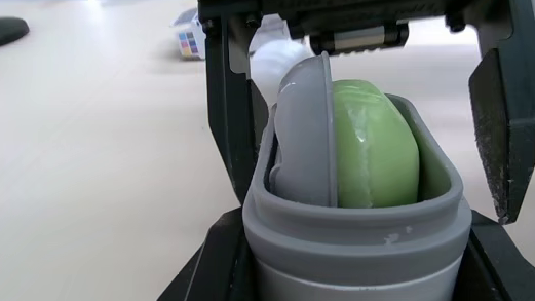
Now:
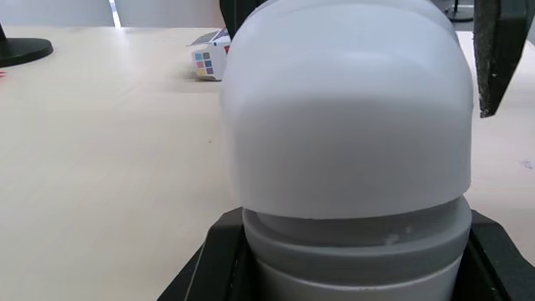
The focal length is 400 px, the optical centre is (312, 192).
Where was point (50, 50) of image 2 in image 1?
[26, 30]
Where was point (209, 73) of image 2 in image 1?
[194, 52]
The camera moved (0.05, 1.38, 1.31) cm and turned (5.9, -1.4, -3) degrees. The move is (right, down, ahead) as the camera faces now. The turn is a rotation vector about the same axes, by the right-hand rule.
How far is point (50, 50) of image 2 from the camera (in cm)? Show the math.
Same point in image 1: (26, 30)
Lens distortion: too large to triangulate
Depth by eye ≈ 50.5 cm
